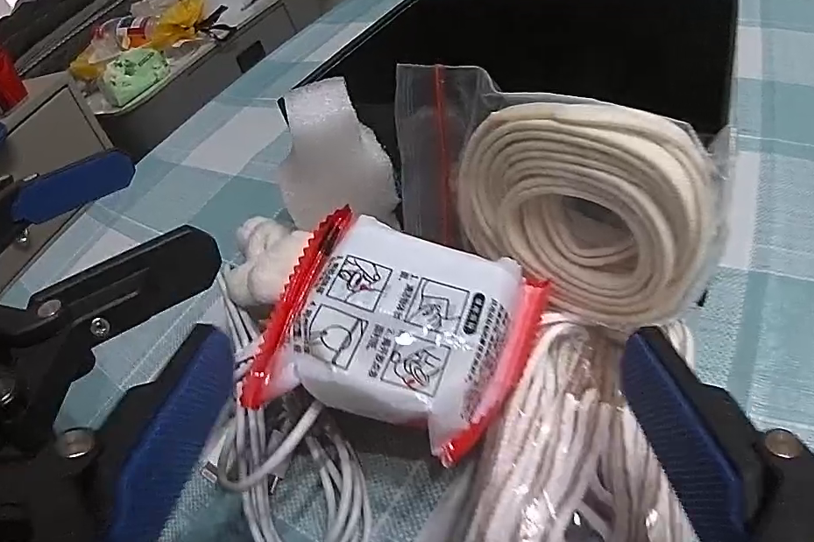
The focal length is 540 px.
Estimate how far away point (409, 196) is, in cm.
18.7
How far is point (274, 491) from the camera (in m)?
0.159
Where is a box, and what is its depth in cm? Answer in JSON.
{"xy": [647, 48], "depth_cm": 23.7}
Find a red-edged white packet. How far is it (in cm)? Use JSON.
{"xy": [399, 328], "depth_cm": 12.3}
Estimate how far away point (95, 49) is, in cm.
96.8
